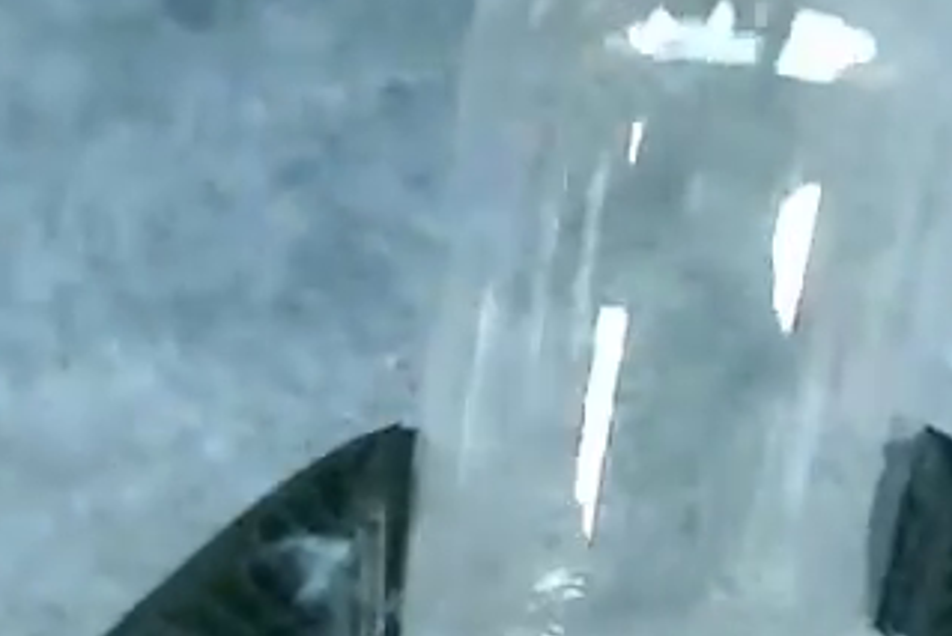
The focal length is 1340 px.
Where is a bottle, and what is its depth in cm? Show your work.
Pixel: (705, 100)
Endpoints: (442, 293), (902, 366)
Apparent size = √((902 − 442)² + (366 − 293)²) = 466 px
Actual size ≈ 4.4 cm
Distance = focal length × actual size ÷ apparent size = 1340 × 4.4 ÷ 466 = 12.7 cm
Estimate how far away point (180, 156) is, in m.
0.12
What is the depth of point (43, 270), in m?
0.13
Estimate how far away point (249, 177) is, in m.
0.13
